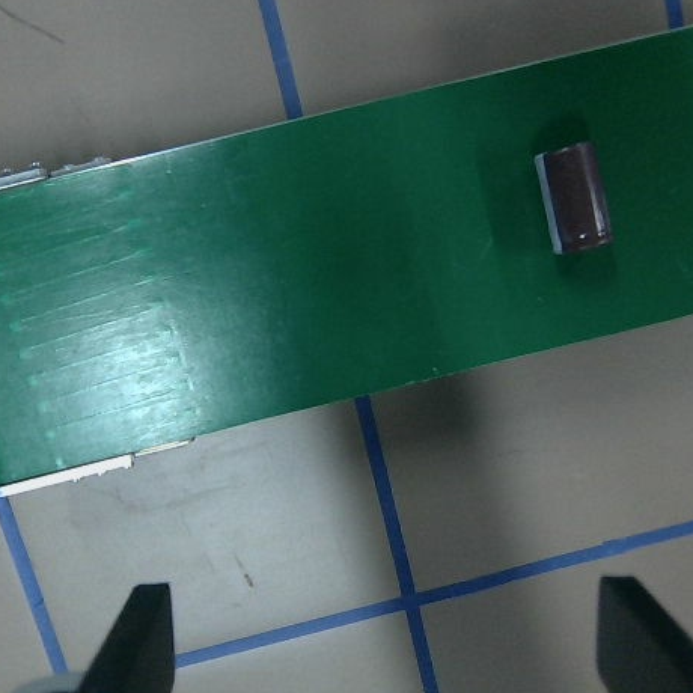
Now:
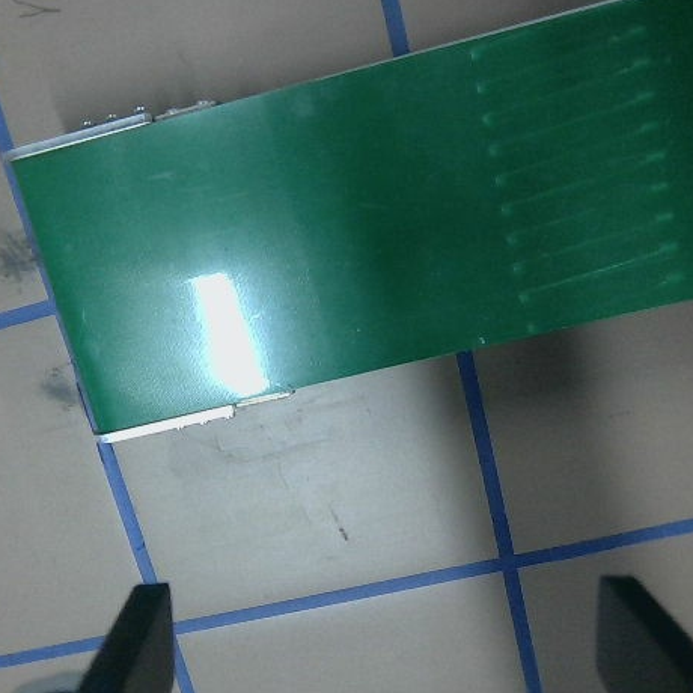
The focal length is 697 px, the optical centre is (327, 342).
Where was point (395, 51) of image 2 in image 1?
[289, 112]
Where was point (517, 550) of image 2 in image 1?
[418, 588]
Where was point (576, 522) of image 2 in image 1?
[473, 558]
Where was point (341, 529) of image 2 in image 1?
[246, 576]
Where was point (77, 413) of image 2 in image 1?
out of view
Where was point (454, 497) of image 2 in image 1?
[356, 539]
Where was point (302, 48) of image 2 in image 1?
[200, 108]
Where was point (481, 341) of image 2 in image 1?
[373, 386]
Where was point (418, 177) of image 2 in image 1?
[309, 231]
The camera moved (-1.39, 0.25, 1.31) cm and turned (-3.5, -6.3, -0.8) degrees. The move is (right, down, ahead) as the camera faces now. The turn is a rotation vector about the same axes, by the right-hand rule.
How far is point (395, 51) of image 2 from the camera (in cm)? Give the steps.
In image 1: (289, 112)
Lens distortion: small
Corrected for the turn = (289, 112) rotated by (3.5, 6.3, 0.8) degrees = (369, 64)
Parallax in x = 369 − 395 = -26 px
Pixels from centre = 369 − 327 = 42 px
Depth = (focal length × move right − pixels from centre × move ahead) / parallax = (697 × (-1.39) − 42 × 1.31) / (-26) = (-968.83 − 55.02) / (-26) = -1023.85 / (-26) = 39.4 cm
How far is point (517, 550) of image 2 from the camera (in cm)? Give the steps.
In image 1: (418, 588)
Lens distortion: small
Corrected for the turn = (418, 588) rotated by (3.5, 6.3, 0.8) degrees = (492, 547)
Parallax in x = 492 − 517 = -25 px
Pixels from centre = 492 − 327 = 165 px
Depth = (focal length × move right − pixels from centre × move ahead) / parallax = (697 × (-1.39) − 165 × 1.31) / (-25) = (-968.83 − 216.15) / (-25) = -1184.98 / (-25) = 47.4 cm
